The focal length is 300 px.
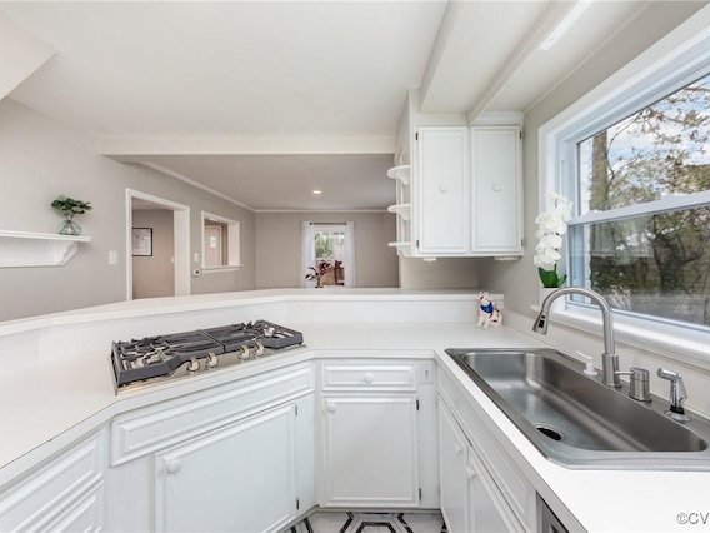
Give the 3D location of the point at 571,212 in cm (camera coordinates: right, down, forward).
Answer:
(103, -26, 145)

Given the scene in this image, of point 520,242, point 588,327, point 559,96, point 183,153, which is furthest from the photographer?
point 183,153

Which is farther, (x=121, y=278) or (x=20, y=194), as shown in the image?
(x=121, y=278)

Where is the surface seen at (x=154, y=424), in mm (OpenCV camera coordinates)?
(-664, 523, 1001)

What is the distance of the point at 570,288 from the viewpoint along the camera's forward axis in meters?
1.04

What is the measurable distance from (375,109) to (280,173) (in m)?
1.84

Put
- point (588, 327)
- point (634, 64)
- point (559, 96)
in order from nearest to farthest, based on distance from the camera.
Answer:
point (634, 64) < point (588, 327) < point (559, 96)

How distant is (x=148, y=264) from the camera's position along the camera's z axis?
17.7 feet

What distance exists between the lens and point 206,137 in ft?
8.60

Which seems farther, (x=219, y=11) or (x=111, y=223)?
(x=111, y=223)

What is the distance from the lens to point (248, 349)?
1.31 m

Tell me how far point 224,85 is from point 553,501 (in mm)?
2314

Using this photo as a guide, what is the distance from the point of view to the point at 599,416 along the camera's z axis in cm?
102

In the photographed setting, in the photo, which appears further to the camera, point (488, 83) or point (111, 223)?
point (111, 223)

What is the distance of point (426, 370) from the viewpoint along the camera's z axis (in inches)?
57.5

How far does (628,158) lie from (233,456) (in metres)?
1.93

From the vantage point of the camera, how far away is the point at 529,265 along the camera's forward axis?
1724mm

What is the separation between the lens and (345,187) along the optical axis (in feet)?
14.6

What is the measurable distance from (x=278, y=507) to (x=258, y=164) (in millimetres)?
2980

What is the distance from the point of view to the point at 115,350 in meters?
1.24

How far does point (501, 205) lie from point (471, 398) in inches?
48.5

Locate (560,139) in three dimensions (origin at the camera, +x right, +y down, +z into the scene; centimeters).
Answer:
(102, -63, 153)

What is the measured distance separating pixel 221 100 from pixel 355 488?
7.92 feet
